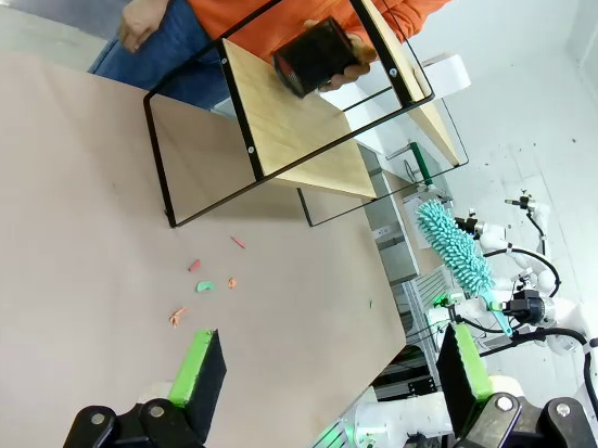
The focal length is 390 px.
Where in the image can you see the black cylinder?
(313, 56)

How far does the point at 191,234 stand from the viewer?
58.0 cm

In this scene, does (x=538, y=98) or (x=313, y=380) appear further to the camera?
(x=538, y=98)

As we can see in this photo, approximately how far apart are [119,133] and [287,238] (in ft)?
1.448

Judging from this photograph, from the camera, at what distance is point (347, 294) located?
3.325 feet

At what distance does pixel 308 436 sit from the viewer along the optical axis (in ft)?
2.017

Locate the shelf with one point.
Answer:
(280,125)

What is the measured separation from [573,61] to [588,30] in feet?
1.210

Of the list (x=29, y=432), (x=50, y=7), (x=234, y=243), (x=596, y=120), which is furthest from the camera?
(x=596, y=120)

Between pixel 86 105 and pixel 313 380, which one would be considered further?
pixel 313 380

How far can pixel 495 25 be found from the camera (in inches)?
95.00

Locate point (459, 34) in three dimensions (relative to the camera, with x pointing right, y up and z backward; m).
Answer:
(1.161, 1.379, -2.451)

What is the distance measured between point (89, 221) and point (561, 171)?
3.233 m

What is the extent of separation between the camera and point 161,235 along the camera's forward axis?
0.523 m

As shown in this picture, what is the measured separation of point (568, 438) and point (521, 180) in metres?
3.203

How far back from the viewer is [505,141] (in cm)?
285.1

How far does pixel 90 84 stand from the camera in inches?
19.68

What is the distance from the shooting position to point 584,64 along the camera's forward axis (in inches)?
102.42

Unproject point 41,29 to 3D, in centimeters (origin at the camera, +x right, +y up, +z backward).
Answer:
(-89.2, 69.7, -104.9)
